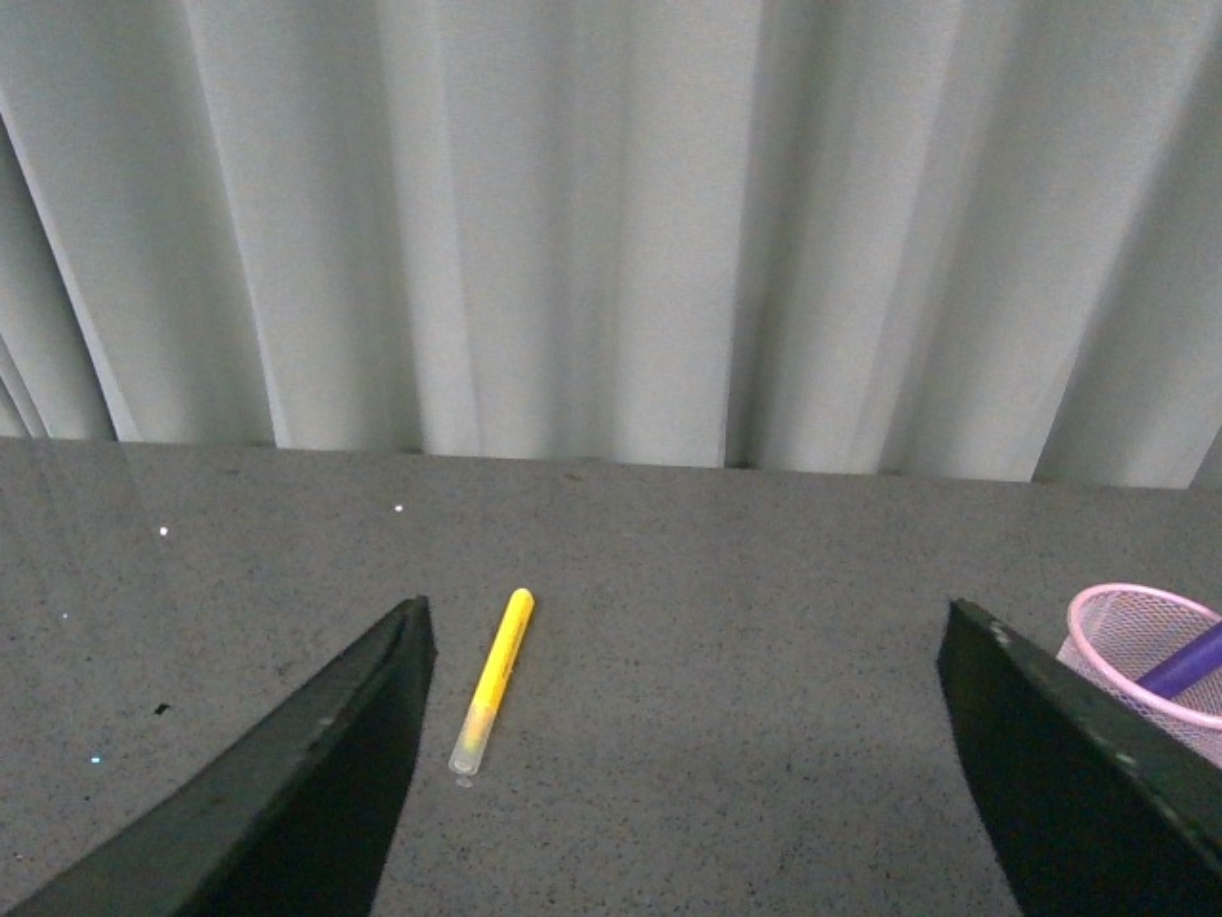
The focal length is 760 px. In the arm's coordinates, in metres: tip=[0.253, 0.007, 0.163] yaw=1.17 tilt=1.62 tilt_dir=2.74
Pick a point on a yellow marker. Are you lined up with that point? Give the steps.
Yellow marker: at (468, 749)
Spot straight below the gripper: below the picture
Offset right in the picture: about -0.074 m
Offset up in the picture: about 0.206 m
Picture right, in the arm's axes = (cos(yaw), sin(yaw)) = (cos(1.17), sin(1.17)) = (0.390, 0.921)
Picture up, in the arm's axes = (-sin(yaw), cos(yaw)) = (-0.921, 0.390)
Move = offset right * picture right + offset up * picture up = -0.074 * (0.390, 0.921) + 0.206 * (-0.921, 0.390) = (-0.219, 0.012) m
New position = tip + move = (0.253, 0.007) + (-0.219, 0.012) = (0.034, 0.019) m
Distance to move = sqrt((-0.219)^2 + 0.012^2) = 0.219 m
Lined up (within 0.02 m)? 0.219 >= 0.02, so no
